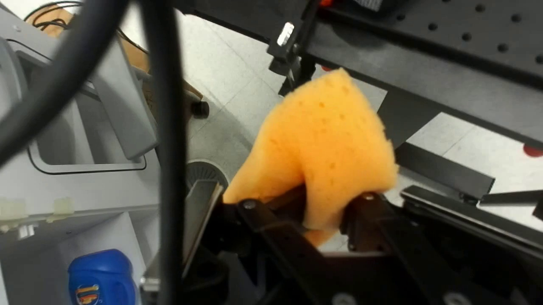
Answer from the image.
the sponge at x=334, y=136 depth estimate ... 12.3 cm
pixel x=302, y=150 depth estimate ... 12.7 cm
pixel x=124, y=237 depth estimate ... 42.5 cm
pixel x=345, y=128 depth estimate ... 12.2 cm
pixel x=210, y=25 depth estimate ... 115.6 cm
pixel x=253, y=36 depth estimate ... 31.0 cm
